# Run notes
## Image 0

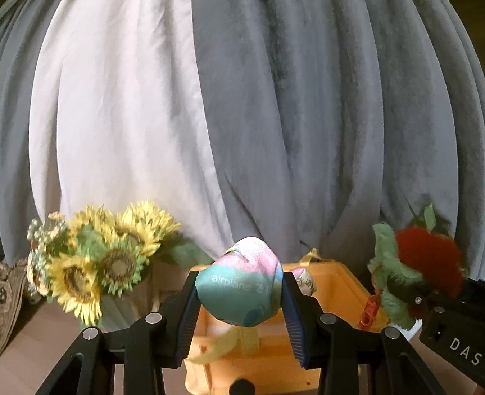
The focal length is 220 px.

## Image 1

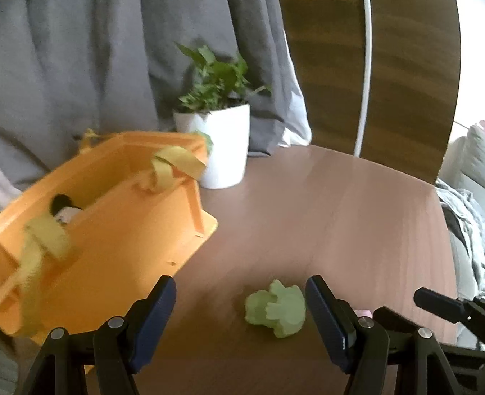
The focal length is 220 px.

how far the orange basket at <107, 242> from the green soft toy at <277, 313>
0.165 m.
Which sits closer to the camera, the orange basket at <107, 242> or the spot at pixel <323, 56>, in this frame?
The orange basket at <107, 242>.
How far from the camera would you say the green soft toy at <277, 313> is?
0.180 m.
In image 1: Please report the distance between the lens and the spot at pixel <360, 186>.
0.426 m.
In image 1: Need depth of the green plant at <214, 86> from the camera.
0.294 m.
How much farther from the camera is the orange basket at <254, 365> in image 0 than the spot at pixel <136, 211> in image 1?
0.037 m.
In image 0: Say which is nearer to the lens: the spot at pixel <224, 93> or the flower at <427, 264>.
The flower at <427, 264>.
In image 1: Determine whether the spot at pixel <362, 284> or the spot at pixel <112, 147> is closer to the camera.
The spot at pixel <362, 284>.
